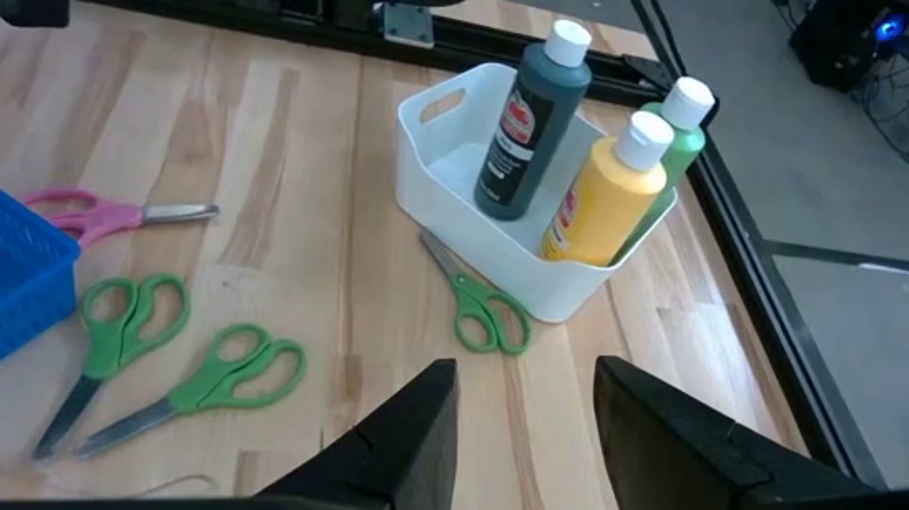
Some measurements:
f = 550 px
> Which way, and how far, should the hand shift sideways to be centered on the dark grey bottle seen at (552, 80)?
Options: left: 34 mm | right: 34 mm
right: 34 mm
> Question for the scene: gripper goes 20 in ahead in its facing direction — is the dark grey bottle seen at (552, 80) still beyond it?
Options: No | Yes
No
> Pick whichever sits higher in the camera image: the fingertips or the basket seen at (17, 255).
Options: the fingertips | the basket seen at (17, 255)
the basket seen at (17, 255)
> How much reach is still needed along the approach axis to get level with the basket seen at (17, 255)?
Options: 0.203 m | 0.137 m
0.203 m
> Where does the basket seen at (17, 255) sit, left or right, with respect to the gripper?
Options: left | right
left
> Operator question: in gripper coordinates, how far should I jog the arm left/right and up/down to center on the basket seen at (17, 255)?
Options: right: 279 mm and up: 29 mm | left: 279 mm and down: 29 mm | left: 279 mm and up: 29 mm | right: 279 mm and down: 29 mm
left: 279 mm and down: 29 mm
